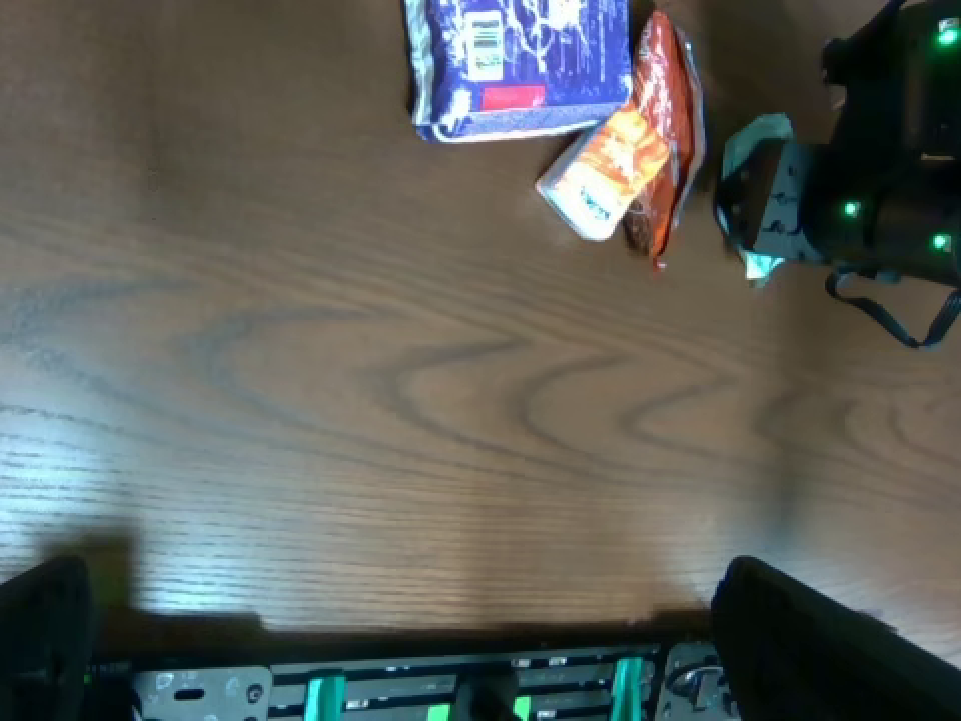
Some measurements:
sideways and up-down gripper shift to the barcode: Right: 1.7 in, then up: 2.4 in.
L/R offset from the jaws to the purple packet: Right: 2.6 in.
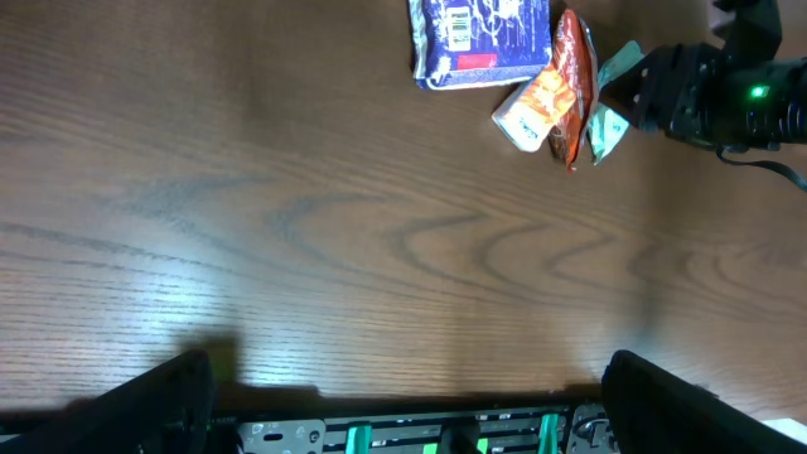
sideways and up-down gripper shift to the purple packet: Right: 2.6 in, then up: 2.4 in.
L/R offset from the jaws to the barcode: Right: 1.7 in.
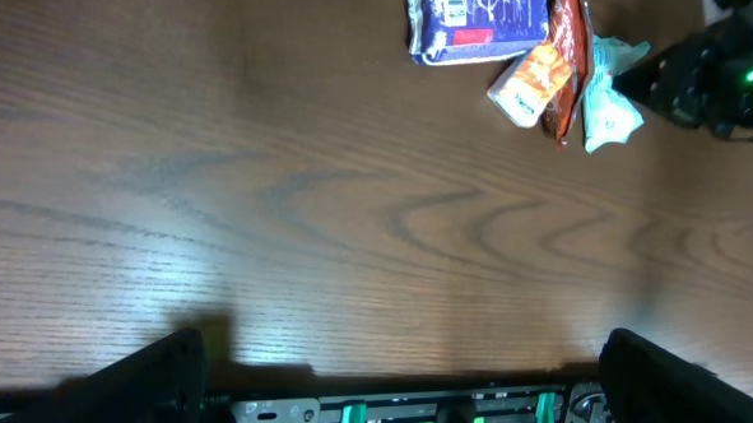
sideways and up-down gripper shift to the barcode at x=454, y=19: Right: 1.7 in, then up: 2.3 in.
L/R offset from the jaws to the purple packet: Right: 2.6 in.
